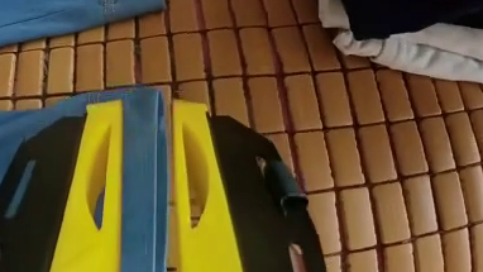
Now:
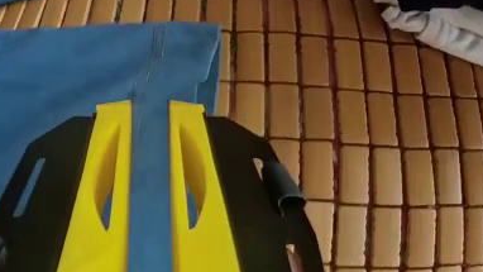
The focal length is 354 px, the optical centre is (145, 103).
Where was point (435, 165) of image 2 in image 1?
[406, 195]
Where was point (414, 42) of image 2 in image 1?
[370, 66]
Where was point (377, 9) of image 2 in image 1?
[327, 35]
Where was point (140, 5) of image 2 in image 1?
[69, 62]
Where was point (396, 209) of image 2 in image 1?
[371, 250]
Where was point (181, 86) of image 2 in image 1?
hidden
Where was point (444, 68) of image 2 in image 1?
[404, 89]
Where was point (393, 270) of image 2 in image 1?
out of view
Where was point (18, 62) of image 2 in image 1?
out of view
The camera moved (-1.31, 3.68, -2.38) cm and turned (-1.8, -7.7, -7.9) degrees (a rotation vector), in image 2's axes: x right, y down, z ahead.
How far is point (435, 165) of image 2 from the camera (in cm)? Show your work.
Match in image 1: (406, 195)
Lens distortion: too large to triangulate
Depth by eye ≈ 19.2 cm
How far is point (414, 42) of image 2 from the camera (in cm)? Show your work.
Match in image 1: (370, 66)
Lens distortion: too large to triangulate
Depth by eye ≈ 22.4 cm
